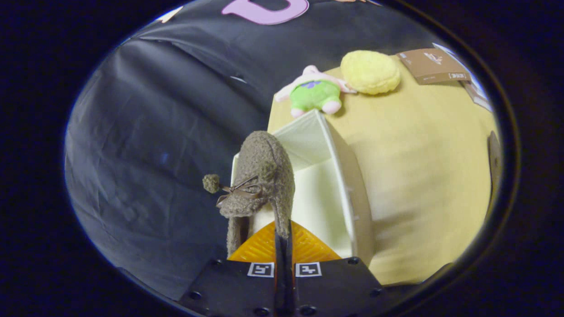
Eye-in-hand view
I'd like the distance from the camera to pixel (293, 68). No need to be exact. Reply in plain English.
That's 569 mm.
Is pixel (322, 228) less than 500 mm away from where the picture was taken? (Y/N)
Y
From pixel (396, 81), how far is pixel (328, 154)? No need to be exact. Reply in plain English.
Estimated: 301 mm.
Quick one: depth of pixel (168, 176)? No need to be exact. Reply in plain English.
It's about 454 mm away.
